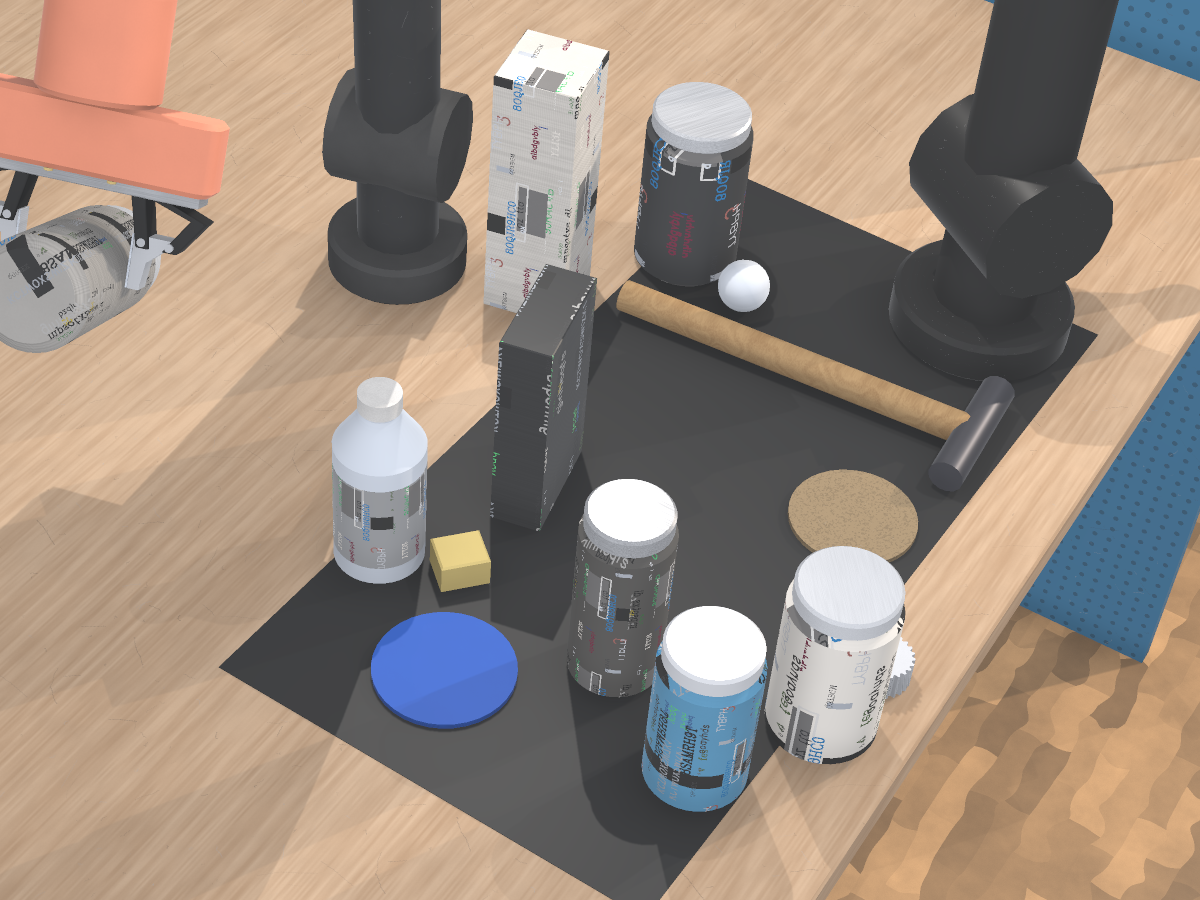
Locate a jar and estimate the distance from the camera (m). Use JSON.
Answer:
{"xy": [693, 183], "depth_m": 1.728}

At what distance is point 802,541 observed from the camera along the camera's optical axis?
1609mm

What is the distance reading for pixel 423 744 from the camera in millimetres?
1459

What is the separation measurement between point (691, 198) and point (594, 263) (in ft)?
0.392

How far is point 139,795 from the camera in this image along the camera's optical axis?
1.415 metres

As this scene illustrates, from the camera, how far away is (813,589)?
4.569ft

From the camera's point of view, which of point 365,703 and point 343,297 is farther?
point 343,297

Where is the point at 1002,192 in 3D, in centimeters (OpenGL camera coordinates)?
(29.3, 18.7, -164.3)

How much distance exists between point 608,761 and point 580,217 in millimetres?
460

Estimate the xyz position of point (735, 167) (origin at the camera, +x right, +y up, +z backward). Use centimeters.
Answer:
(10.4, 21.6, -172.9)

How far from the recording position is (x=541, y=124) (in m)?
1.638

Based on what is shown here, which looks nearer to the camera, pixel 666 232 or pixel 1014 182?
pixel 1014 182

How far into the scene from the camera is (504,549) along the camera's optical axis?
1587 mm

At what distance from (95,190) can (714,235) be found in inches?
20.03

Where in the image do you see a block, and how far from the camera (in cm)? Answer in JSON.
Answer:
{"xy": [460, 561], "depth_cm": 154.3}

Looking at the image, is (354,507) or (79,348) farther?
(79,348)

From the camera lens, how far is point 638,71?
79.39 inches

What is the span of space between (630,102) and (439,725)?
719mm

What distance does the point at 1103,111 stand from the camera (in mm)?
2023
